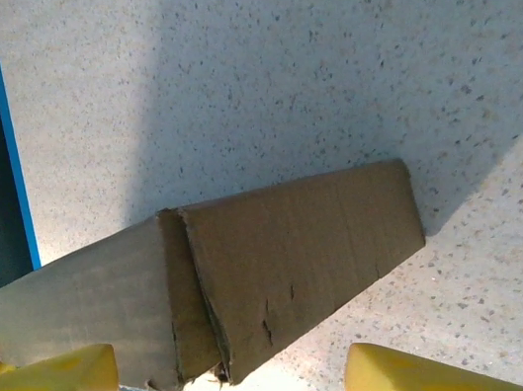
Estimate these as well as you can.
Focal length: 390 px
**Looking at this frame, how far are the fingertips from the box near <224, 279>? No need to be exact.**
3 cm

